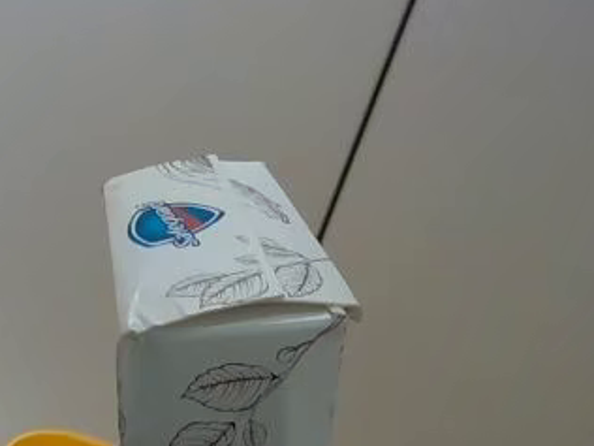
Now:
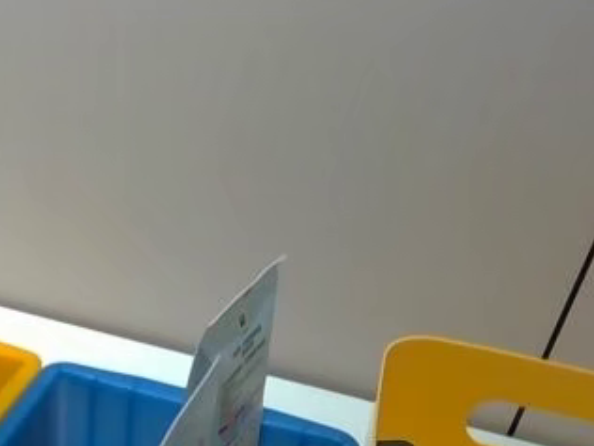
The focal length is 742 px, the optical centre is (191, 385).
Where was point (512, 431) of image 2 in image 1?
out of view
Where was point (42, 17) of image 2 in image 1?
out of view
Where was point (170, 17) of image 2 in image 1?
out of view
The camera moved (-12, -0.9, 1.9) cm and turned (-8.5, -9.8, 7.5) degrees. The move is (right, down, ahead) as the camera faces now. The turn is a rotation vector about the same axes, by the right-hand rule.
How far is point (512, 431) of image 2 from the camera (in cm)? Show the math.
Match in image 1: out of view, so can't triangulate
Depth ≈ 53.1 cm
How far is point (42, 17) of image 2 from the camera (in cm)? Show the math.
Match in image 1: out of view, so can't triangulate
Depth ≈ 46.3 cm
